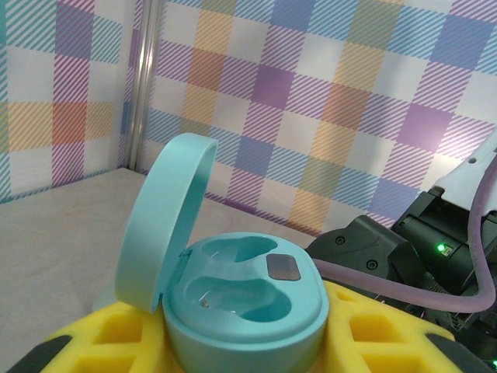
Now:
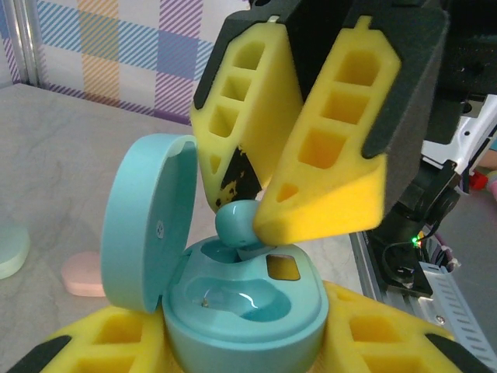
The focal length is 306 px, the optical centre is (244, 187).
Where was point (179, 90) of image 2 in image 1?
[251, 184]
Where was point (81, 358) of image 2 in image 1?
on the gripper
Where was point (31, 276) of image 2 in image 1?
hidden
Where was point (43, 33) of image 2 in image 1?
[150, 131]
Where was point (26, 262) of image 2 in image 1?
hidden
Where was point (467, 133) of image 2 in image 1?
out of view
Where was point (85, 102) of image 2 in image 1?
hidden
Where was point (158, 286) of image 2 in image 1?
on the gripper
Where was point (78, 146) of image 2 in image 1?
hidden
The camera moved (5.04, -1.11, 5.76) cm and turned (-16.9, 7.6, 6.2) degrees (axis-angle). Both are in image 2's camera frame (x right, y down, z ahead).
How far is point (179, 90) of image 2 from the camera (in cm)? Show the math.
In image 1: (251, 184)
Lens distortion: small
Without the rotation = (251, 184) rotated by (16.9, -7.6, -6.2) degrees = (204, 92)
Disparity in x = 204 - 179 = 25 px
Pixels from centre = 204 - 244 = -40 px
Depth = (focal length * move right - pixels from centre * move ahead) / disparity = (306 * 5.04 - (-40) * 5.76) / 25 = (1542.24 - (-230.4)) / 25 = 1772.64 / 25 = 70.9 cm
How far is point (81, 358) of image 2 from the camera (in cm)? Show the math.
In image 1: it moves with the camera, so can't triangulate
Estimated depth ≈ 5.3 cm
